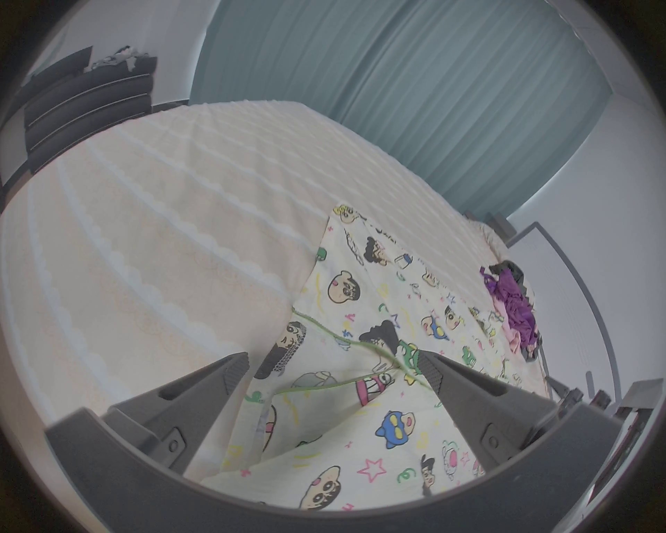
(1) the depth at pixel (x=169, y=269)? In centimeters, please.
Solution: Roughly 13.0 centimeters.
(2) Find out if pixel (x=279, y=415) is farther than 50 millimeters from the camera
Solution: Yes.
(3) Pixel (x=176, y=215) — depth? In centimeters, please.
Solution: Roughly 16.0 centimeters.
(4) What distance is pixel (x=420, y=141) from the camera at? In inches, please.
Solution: Roughly 43.0 inches.
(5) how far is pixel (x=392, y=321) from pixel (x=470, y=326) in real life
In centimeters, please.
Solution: Roughly 24.8 centimeters.
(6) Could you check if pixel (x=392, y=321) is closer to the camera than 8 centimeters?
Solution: No.
